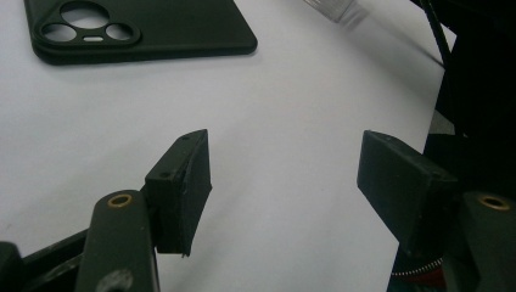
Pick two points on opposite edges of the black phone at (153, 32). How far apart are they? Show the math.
Physical span ≈ 16.2 cm
Edges: (29, 32), (252, 32)
Span in the image = 252 − 29 = 223 px
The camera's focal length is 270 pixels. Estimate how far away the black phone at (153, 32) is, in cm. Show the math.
Distance from the camera = focal length × physical span ÷ span in the image = 270 × 16.2 ÷ 223 = 19.6 cm
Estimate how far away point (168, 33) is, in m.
0.206
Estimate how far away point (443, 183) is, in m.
0.069
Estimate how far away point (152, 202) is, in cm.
7.2
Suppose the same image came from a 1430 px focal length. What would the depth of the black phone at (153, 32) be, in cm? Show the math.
Distance from the camera = focal length × physical span ÷ span in the image = 1430 × 16.2 ÷ 223 = 103.9 cm
